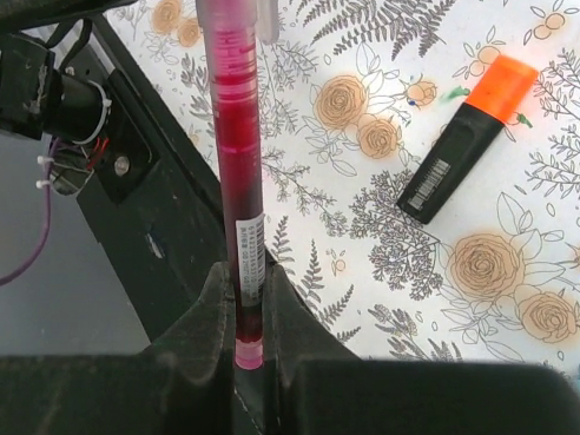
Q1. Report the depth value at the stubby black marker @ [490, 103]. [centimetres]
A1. 26.2

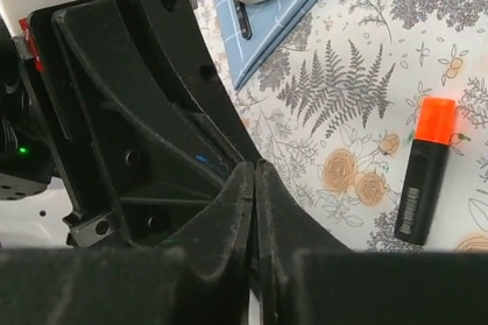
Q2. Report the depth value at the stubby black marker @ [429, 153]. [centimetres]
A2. 32.1

